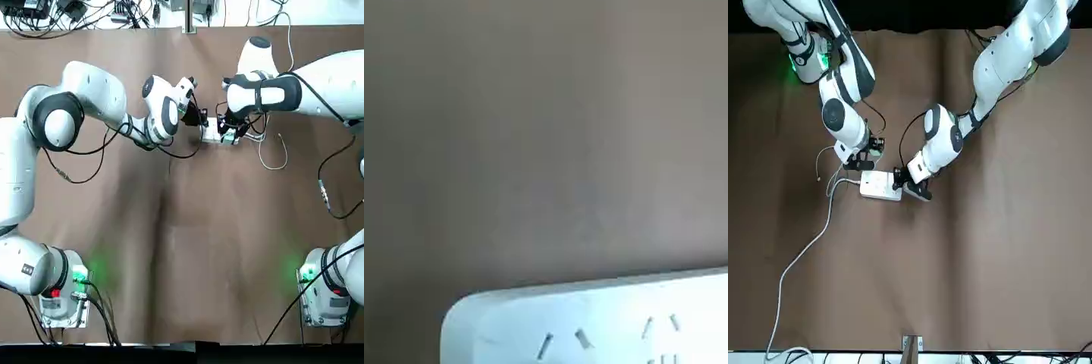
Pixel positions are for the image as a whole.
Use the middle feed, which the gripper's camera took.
Input: camera distance: the spot at (492, 130) less than the spot at (672, 68)? True or false?
Output: true
Input: I want to know how far the spot at (488, 343) is from the camera. Answer in millimetres. Number only.
Output: 144
Input: How far is the spot at (487, 154) from me, looking through this camera? Answer in millimetres. Number only.
Output: 182
Input: quick q: the spot at (727, 109) farther from cam than the spot at (458, 249)? True or false?
Output: true
Input: From the camera, how far is the spot at (491, 23)? Answer in millimetres. Number only.
Output: 190
Input: How far is the spot at (492, 130) to the spot at (672, 68)? Answer in millimetres. Number only.
Output: 98
